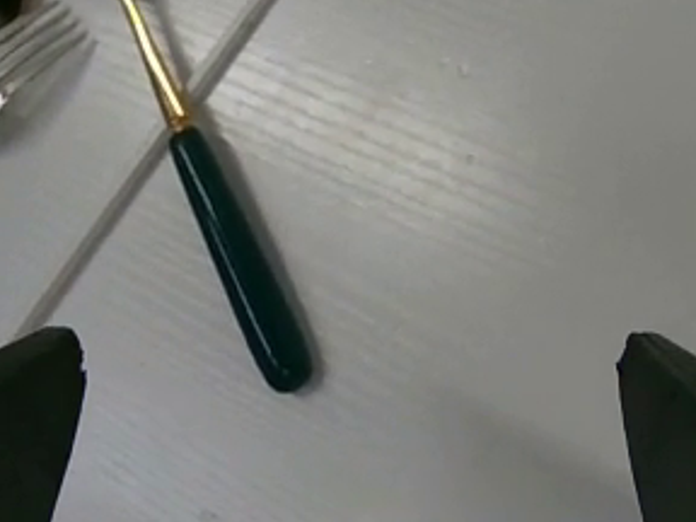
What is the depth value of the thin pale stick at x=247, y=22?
~28.8 cm
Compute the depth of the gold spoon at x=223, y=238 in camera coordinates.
~27.9 cm
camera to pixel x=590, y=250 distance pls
~25.8 cm
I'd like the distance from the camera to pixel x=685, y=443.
~11.6 cm
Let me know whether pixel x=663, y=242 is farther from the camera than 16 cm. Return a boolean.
true
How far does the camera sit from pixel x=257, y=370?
~28.8 cm
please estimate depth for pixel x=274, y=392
~28.6 cm
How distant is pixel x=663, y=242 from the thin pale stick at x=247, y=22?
~13.9 cm
